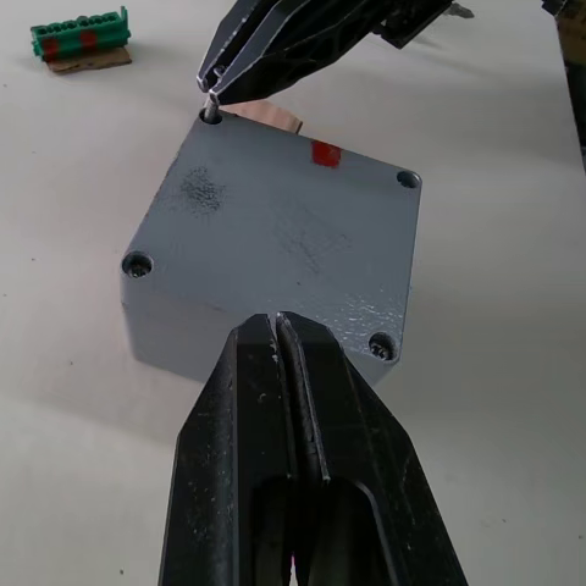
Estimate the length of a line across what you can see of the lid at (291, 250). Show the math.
Real span ≈ 7.6 cm
Edge pixels: (150, 207), (408, 286)
Apparent span = √((408 - 150)² + (286 - 207)²) = 270 px
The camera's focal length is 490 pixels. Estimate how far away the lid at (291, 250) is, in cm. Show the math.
Depth = focal length × real span / apparent span = 490 × 7.6 / 270 = 13.8 cm
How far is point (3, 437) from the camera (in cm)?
15.5
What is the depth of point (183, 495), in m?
0.06
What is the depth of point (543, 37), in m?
0.33
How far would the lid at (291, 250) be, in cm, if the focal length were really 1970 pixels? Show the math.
Depth = focal length × real span / apparent span = 1970 × 7.6 / 270 = 55.5 cm
